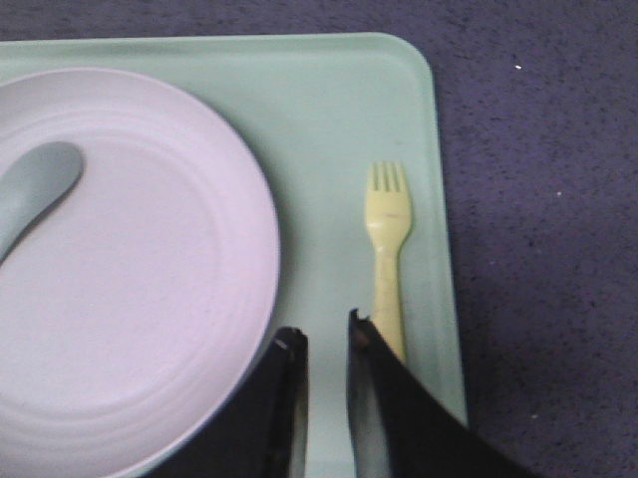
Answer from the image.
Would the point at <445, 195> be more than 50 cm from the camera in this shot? No
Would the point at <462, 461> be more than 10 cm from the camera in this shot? No
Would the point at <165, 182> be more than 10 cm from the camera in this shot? Yes
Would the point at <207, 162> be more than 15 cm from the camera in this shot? Yes
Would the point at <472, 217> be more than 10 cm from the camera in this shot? Yes
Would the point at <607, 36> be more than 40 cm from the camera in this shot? No
